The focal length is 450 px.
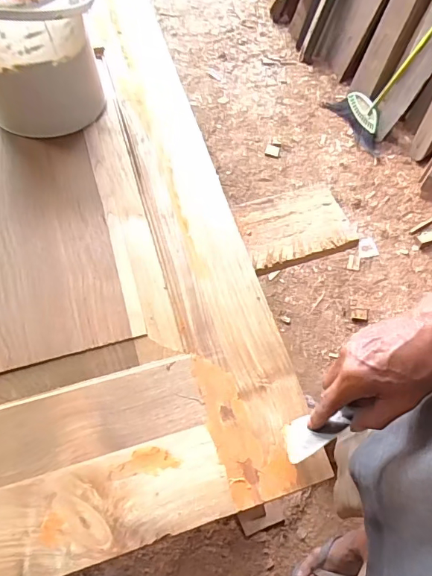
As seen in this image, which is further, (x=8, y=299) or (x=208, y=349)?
(x=8, y=299)

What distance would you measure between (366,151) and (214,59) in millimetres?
866

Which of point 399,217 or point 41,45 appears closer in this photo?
point 41,45

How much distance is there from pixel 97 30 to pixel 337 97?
141.0 cm

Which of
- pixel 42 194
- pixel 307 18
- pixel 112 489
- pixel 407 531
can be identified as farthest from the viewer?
pixel 307 18

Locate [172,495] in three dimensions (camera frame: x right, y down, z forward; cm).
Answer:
(-4.3, 21.3, 45.5)

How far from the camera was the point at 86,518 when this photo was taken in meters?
0.451

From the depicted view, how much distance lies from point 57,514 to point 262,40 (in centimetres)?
232.2

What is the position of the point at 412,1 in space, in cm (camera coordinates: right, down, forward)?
(73.7, -105.9, 168.2)

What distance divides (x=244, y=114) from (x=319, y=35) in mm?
546

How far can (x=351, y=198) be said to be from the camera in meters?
1.698

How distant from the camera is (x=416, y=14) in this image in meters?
1.611

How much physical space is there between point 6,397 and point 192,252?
0.921ft

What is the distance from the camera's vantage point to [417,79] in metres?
1.661

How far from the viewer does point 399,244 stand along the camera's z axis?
1.562m

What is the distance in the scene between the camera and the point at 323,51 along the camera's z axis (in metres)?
2.098

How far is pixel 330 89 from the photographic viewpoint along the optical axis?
2.041 meters

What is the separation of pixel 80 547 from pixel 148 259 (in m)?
0.346

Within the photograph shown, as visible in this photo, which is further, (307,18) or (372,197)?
(307,18)

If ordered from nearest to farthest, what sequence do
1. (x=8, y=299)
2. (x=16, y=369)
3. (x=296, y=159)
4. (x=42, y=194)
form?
1. (x=16, y=369)
2. (x=8, y=299)
3. (x=42, y=194)
4. (x=296, y=159)

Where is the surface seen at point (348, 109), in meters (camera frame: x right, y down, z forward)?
(0.573, -0.756, 1.934)

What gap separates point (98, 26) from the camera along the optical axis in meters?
0.886

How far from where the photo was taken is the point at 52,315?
0.586 meters
